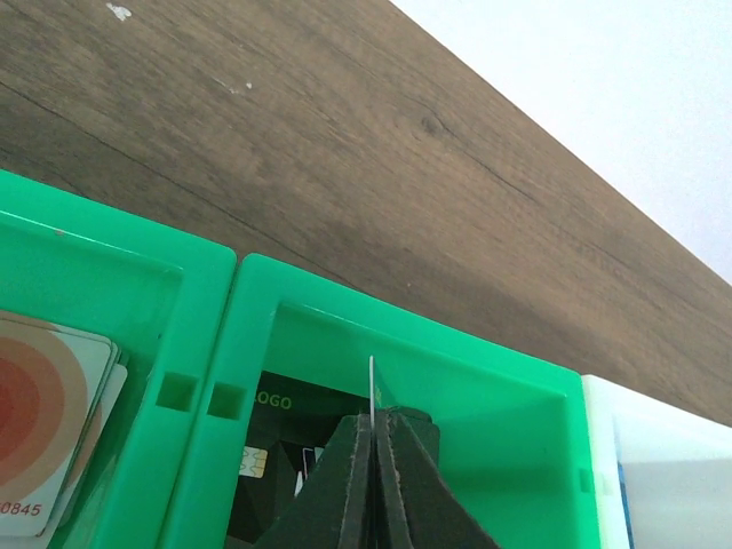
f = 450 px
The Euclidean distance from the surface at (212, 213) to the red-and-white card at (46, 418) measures 97 millimeters.
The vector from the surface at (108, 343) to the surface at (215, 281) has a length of 68 millimeters.
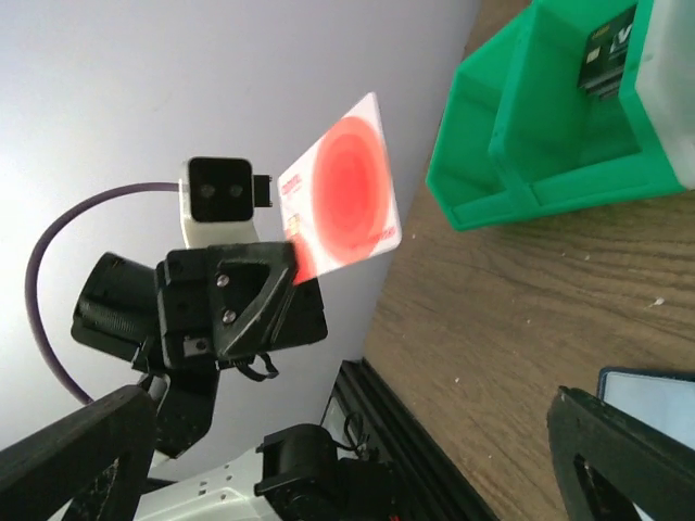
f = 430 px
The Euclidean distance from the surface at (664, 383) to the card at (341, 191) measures 217 millimeters.
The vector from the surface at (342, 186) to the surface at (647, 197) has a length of 219 millimeters.
